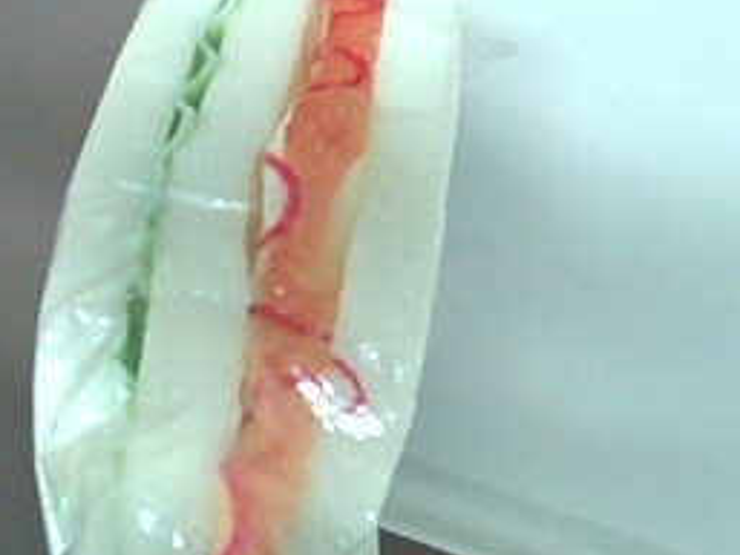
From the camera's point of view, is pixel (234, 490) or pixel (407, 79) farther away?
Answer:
Pixel (407, 79) is deeper.
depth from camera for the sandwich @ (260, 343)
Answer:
Close to 12.1 centimetres.
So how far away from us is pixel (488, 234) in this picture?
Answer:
Approximately 30.0 centimetres.
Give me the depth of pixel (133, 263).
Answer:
Close to 12.5 centimetres.
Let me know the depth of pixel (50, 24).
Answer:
About 28.1 centimetres from the camera.
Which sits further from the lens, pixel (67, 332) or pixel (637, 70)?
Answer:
The farther one is pixel (637, 70).
